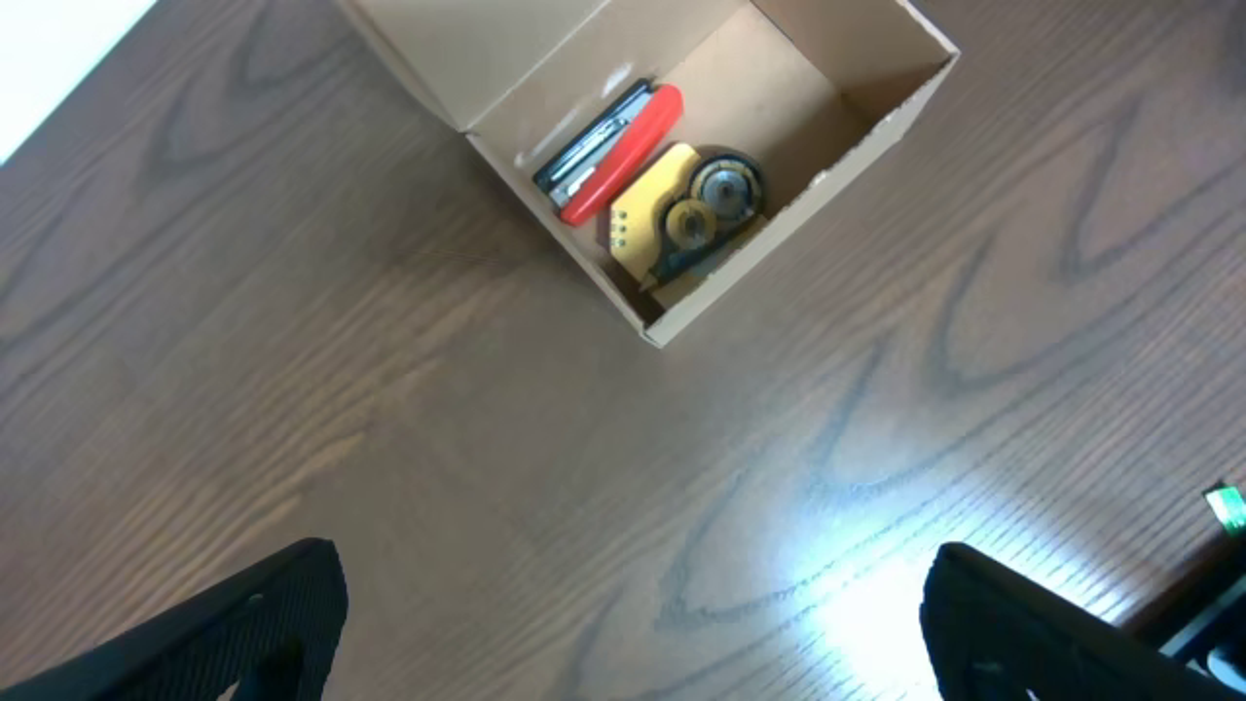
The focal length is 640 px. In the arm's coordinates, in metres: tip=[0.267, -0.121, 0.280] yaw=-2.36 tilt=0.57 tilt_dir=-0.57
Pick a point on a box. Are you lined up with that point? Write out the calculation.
Box: pixel (806, 76)
Where the gripper would land: (693, 455)
Gap right in the picture ≈ 0.071 m
Gap up in the picture ≈ 0.231 m
Picture right, in the arm's axes = (cos(yaw), sin(yaw)) = (cos(-2.36), sin(-2.36)) = (-0.710, -0.704)
Picture up, in the arm's axes = (-sin(yaw), cos(yaw)) = (0.704, -0.710)
Move = gap right × picture right + gap up × picture up = 0.071 × (-0.710, -0.704) + 0.231 × (0.704, -0.710) = (0.112, -0.214) m
Goal = tip + move = (0.267, -0.121) + (0.112, -0.214) = (0.379, -0.335) m
Length of the move = √(0.112² + (-0.214)²) = 0.242 m
Lined up (within 0.02 m)? 0.242 ≥ 0.02, so no
